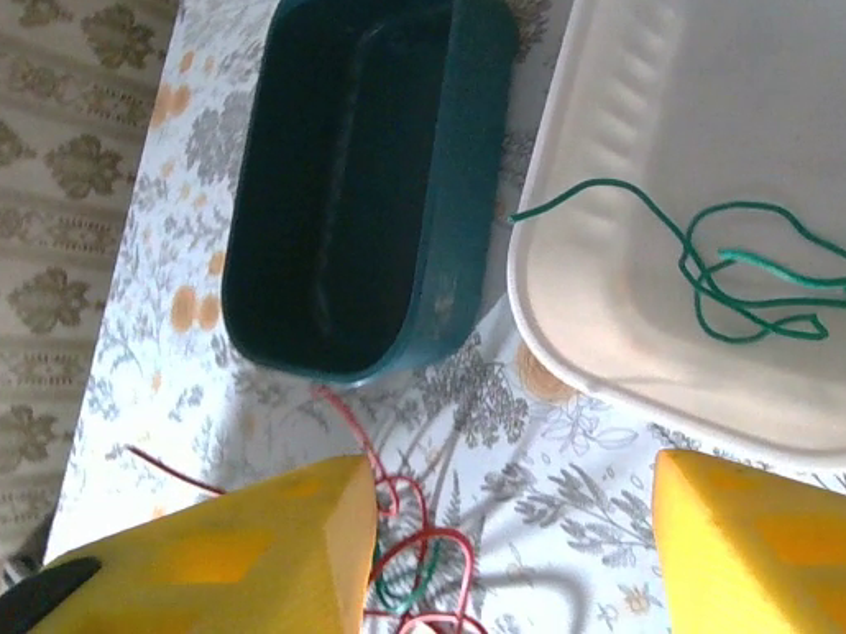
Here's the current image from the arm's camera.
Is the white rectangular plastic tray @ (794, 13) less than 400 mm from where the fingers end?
yes
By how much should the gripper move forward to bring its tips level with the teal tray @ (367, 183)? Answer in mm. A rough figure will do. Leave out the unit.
324
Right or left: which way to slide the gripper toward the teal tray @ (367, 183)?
left
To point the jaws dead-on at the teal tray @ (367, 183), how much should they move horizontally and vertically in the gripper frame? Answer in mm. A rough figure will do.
left: 89, down: 71
